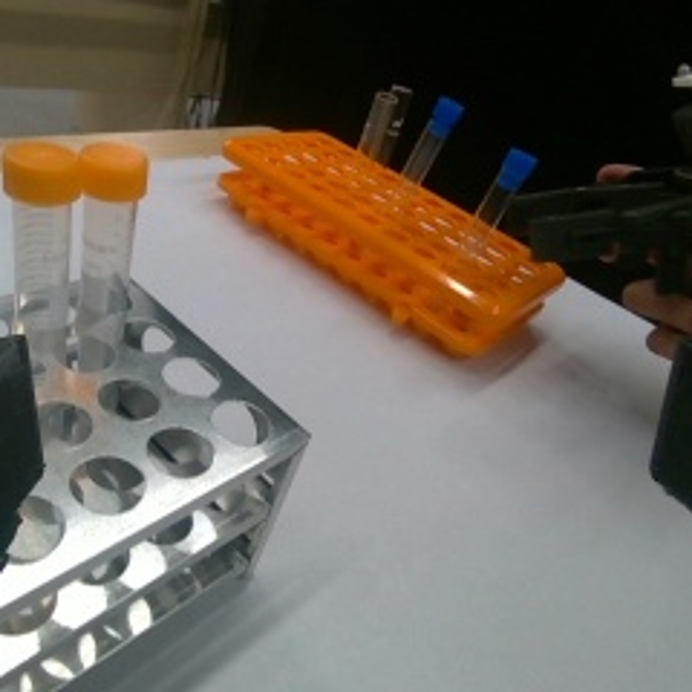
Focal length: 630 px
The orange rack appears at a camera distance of 15 in.
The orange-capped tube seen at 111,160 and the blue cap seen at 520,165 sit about 10 in from each other.
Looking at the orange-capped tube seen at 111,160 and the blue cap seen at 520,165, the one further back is the blue cap.
